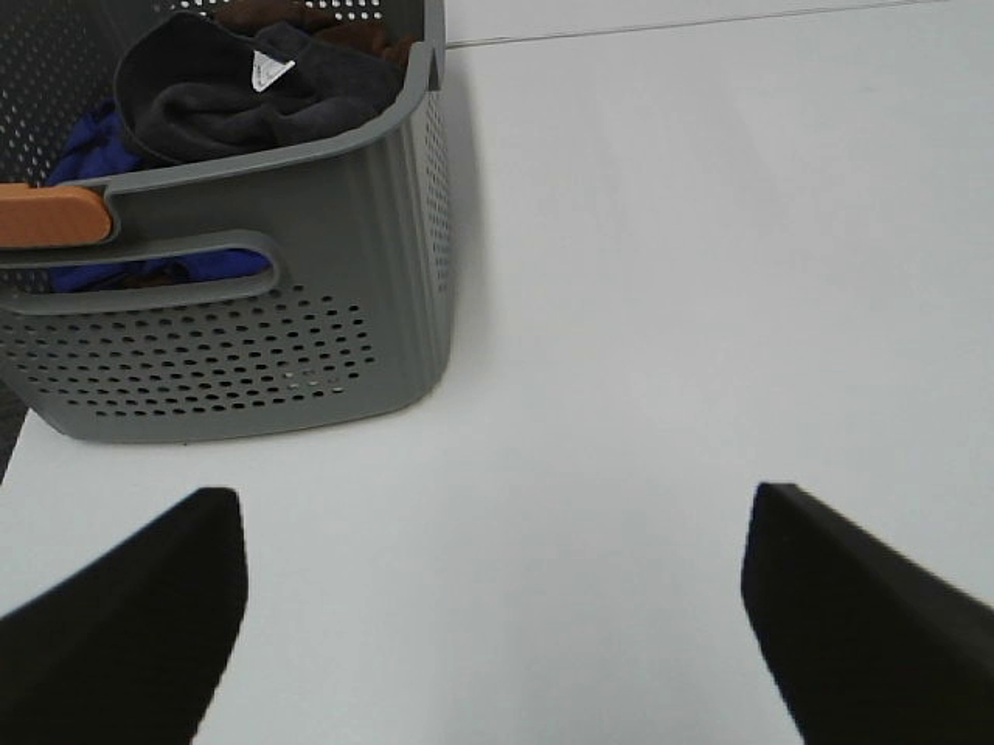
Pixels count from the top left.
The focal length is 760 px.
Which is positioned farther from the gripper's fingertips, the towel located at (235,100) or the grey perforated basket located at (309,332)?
the towel
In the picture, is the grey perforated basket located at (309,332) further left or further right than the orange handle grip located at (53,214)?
right
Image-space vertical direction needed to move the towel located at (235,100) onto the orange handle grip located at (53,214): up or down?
down
